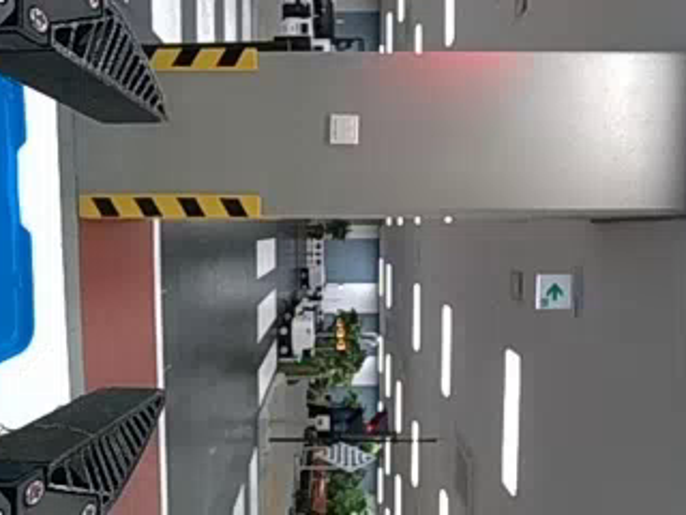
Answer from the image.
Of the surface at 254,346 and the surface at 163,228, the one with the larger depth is the surface at 254,346.
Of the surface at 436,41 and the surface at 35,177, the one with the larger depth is the surface at 436,41.
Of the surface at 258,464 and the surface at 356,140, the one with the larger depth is the surface at 258,464.
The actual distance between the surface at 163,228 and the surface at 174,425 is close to 1.48 m.
